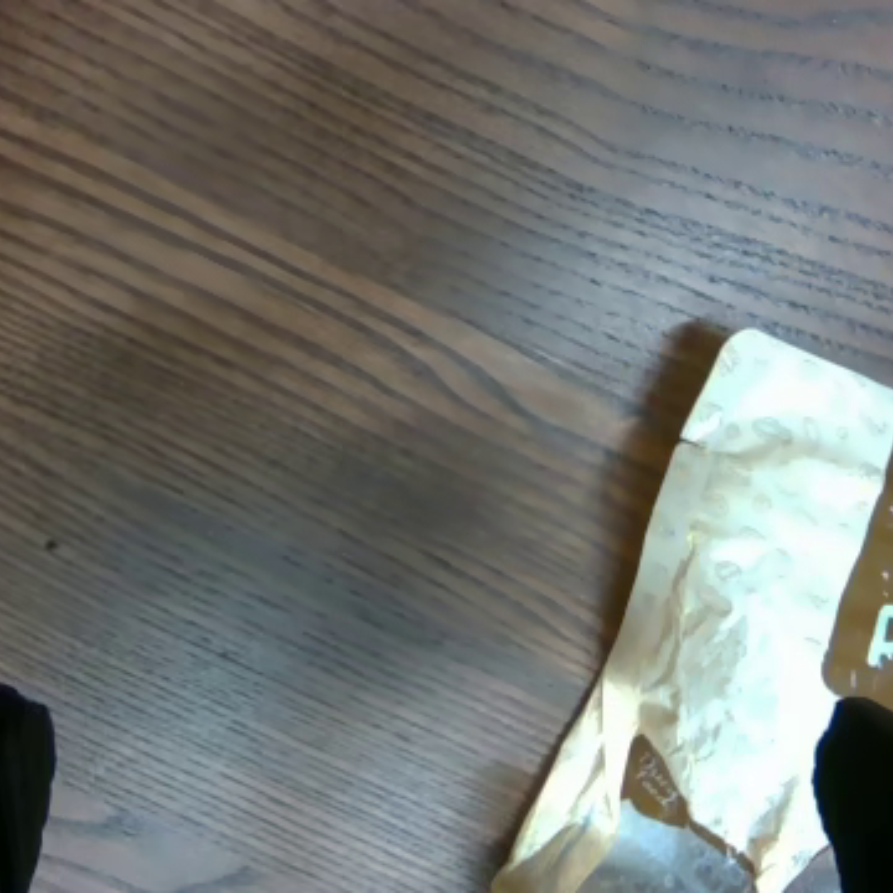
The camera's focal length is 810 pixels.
**Question:** Does the ray from the fingers go within 2 inches of the tan Pantree snack bag located at (869, 618)? (yes/no)
**Answer:** no

**Question:** Please estimate how far the tan Pantree snack bag located at (869, 618) lies ahead of the gripper tips along its pointing axis. A rough figure will do. Answer in a sentence.
**Answer:** The tan Pantree snack bag located at (869, 618) lies ahead of the gripper tips, along the gripper axis, by 3 inches.

